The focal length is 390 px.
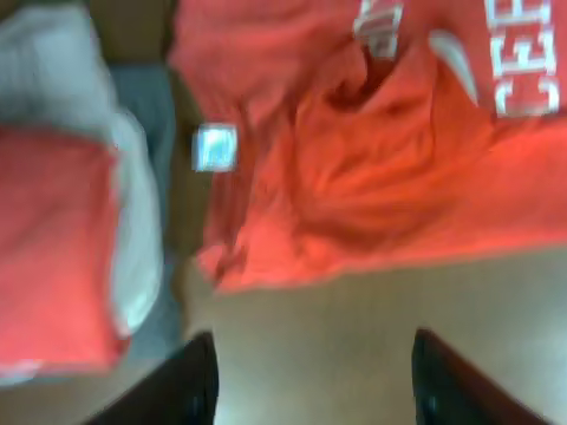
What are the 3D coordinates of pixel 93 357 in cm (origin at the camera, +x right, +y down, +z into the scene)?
(-14.1, 10.8, 29.9)

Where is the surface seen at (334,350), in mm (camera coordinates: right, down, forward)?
(49, 131, 362)

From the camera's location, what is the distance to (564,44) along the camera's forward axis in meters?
0.292

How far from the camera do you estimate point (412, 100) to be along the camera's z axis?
12.05 inches

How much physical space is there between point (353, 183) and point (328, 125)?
0.054 m

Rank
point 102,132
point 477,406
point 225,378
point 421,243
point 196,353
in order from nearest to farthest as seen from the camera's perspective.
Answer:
point 477,406 < point 196,353 < point 102,132 < point 421,243 < point 225,378

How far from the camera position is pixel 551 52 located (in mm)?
295

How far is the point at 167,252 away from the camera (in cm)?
36.9

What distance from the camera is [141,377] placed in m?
0.405

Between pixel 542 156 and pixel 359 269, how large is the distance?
7.21 inches

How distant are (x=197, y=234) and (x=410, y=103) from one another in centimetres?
22.6

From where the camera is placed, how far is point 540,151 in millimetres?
300

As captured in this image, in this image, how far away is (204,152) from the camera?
1.196 feet

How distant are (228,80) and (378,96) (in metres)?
0.137

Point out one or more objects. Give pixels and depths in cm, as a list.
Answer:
- small white neck label (214, 149): 36.2 cm

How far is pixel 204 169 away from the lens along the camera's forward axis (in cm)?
36.7

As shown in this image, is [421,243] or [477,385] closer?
[477,385]

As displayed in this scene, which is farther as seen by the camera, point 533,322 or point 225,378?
point 225,378
